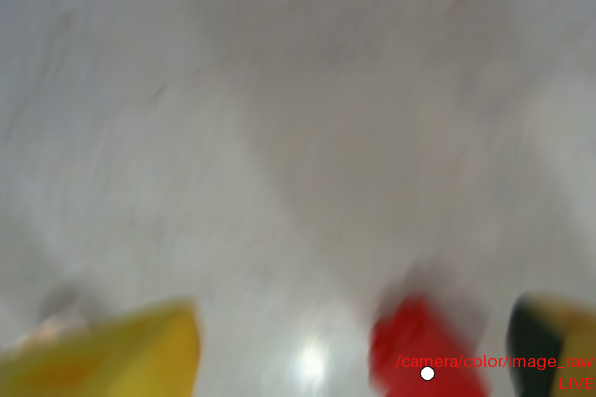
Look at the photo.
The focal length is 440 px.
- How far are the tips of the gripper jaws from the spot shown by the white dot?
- About 10.3 cm.
